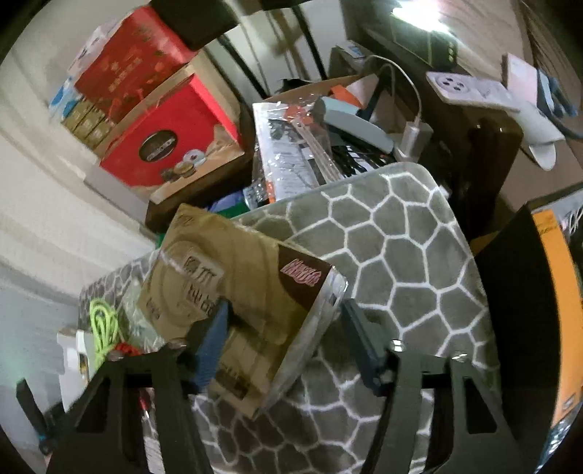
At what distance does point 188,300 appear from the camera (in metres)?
0.126

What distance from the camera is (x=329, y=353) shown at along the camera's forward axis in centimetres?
13.3

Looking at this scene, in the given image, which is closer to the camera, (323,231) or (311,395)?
(311,395)

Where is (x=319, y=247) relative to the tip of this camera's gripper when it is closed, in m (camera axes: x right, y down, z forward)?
(0.024, -0.033, 0.036)

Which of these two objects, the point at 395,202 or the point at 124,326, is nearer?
the point at 395,202

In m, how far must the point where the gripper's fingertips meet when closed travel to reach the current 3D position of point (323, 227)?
0.068

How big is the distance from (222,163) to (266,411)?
0.551m

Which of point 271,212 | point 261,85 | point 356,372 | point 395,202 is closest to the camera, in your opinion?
point 356,372

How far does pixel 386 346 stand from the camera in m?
0.072

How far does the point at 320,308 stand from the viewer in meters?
0.108

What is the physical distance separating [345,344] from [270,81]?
36.51 inches

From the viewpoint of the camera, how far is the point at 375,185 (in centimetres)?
16.7

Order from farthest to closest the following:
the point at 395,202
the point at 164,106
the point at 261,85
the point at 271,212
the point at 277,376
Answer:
1. the point at 261,85
2. the point at 164,106
3. the point at 271,212
4. the point at 395,202
5. the point at 277,376

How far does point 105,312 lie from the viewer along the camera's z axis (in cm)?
17.5

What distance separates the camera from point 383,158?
40.1cm

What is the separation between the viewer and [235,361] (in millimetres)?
105

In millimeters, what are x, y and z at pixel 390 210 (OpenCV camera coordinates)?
(79, -24, 155)

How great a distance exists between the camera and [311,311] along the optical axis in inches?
4.05

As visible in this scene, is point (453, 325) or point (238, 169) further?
point (238, 169)

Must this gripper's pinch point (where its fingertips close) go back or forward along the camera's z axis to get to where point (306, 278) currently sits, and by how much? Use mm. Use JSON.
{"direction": "back", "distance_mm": 22}

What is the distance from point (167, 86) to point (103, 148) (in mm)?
282

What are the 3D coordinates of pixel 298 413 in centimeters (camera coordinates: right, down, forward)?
(0.9, 11.9, 12.1)

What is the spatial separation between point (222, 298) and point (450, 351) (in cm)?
14.6

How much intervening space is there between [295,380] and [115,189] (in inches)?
27.98

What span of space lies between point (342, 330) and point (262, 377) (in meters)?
0.063

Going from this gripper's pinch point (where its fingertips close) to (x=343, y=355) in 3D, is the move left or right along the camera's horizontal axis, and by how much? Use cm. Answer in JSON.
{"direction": "right", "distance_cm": 3.7}

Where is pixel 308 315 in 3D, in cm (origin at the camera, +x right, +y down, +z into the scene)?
(1.1, 3.5, 10.3)
